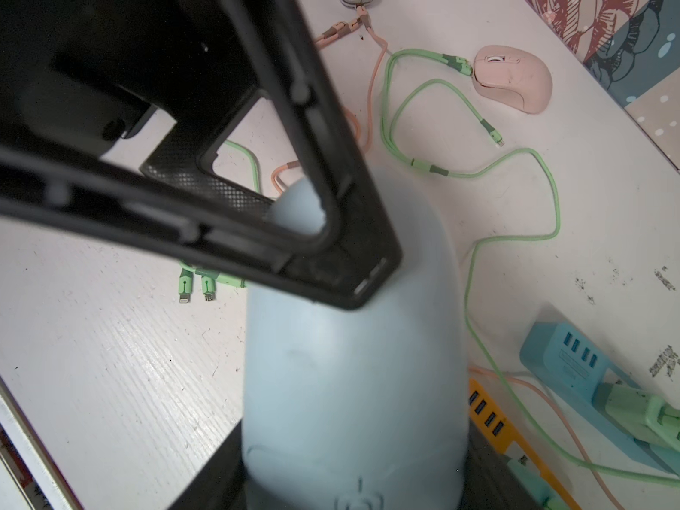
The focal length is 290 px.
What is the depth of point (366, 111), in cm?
33.0
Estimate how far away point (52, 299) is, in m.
0.237
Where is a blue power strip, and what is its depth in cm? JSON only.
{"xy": [565, 360], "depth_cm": 27.3}
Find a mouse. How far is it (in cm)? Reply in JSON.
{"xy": [511, 76], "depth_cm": 33.9}
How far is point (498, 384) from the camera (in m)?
0.287
